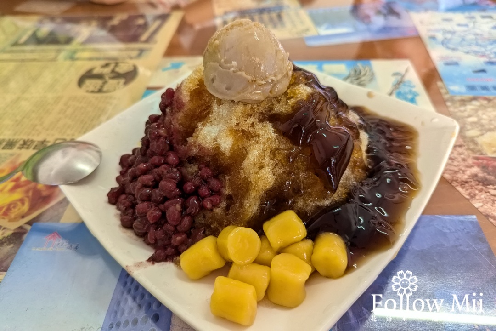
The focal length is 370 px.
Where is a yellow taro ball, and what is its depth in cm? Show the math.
Pixel: (287, 280)
Edges: (284, 306), (290, 254)
Size in pixels = sqrt((290 - 284)**2 + (306 - 254)**2) = 52 px
Actual size ~ 2.7 cm
Depth = focal length * actual size / size in pixels = 370 * 2.7 / 52 = 19.2 cm
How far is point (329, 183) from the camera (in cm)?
21.8
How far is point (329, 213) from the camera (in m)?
0.22
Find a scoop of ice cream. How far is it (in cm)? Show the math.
Pixel: (246, 63)
Edges: (204, 52), (290, 76)
Size in pixels = sqrt((290 - 204)**2 + (76 - 52)**2) = 89 px
Actual size ~ 5.3 cm
Depth = focal length * actual size / size in pixels = 370 * 5.3 / 89 = 22.0 cm
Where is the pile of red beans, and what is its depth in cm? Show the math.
Pixel: (162, 191)
Edges: (162, 94), (172, 258)
Size in pixels = sqrt((172 - 162)**2 + (258 - 94)**2) = 164 px
Actual size ~ 10.1 cm
Depth = focal length * actual size / size in pixels = 370 * 10.1 / 164 = 22.8 cm
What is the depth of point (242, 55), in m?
0.21
